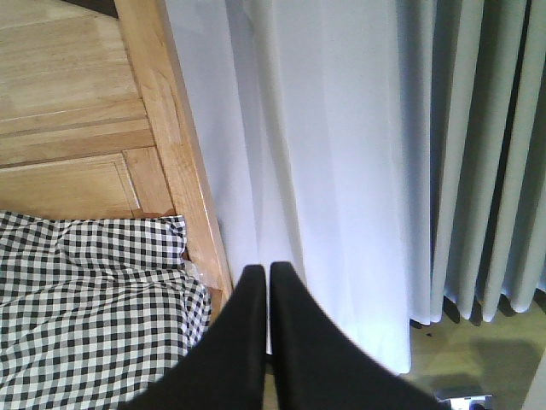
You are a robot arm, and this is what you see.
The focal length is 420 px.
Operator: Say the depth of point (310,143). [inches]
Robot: 32.8 inches.
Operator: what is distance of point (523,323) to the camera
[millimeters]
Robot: 1212 millimeters.
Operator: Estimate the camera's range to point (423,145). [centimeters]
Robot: 94.2 centimeters.
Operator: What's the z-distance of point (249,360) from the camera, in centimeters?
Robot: 7.2 centimeters.
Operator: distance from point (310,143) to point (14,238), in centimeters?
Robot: 57.2 centimeters.
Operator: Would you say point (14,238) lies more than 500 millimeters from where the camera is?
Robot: Yes.
